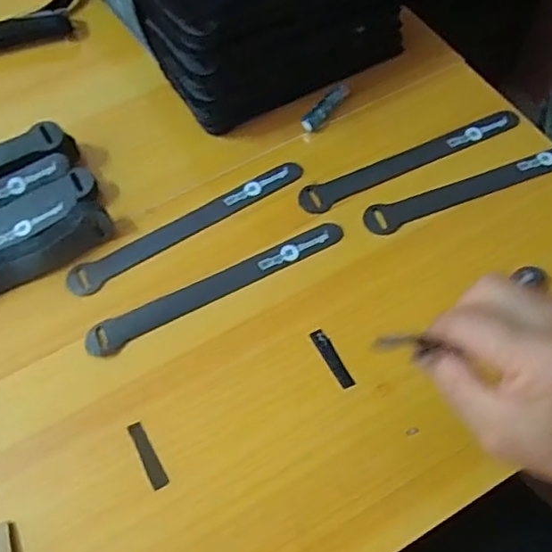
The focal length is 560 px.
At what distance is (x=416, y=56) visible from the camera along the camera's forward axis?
1.669ft

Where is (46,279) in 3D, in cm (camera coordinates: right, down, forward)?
(-17.0, 0.3, 41.7)

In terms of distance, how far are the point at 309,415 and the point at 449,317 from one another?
13.0cm

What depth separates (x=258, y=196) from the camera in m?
0.44

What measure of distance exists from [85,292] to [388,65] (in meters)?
0.34

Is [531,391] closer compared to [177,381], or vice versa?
[531,391]

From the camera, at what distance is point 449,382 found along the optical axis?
0.880 ft

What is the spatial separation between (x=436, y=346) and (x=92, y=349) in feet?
0.77

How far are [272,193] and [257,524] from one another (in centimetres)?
24.1

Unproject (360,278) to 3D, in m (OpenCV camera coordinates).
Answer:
(0.061, 0.002, 0.402)

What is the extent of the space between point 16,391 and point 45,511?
0.08 m

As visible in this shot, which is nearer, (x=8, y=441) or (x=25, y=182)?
(x=8, y=441)

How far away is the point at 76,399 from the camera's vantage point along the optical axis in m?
0.37

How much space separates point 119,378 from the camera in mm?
375

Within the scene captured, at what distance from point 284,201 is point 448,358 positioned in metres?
0.21

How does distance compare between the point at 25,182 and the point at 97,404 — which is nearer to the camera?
the point at 97,404

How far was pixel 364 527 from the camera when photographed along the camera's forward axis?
32.7cm

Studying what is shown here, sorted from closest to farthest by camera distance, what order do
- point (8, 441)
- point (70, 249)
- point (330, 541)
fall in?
point (330, 541) → point (8, 441) → point (70, 249)

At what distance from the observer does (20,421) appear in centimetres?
36.6

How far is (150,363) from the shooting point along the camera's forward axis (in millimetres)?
377

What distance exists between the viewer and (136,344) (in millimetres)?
385

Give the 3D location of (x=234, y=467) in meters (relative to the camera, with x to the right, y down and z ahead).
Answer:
(-0.025, 0.118, 0.343)

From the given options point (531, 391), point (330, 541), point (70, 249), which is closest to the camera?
point (531, 391)
